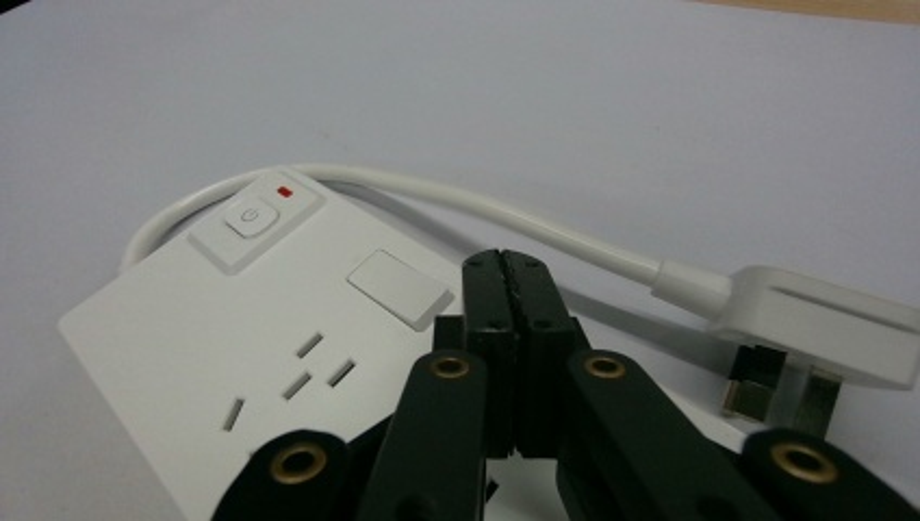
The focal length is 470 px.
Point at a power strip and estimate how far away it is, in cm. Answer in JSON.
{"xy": [254, 339], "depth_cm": 12.2}
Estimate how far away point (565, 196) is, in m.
0.177
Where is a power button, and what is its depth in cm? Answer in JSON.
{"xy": [250, 215], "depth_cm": 15.0}
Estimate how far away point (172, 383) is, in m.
0.117
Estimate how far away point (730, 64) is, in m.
0.219
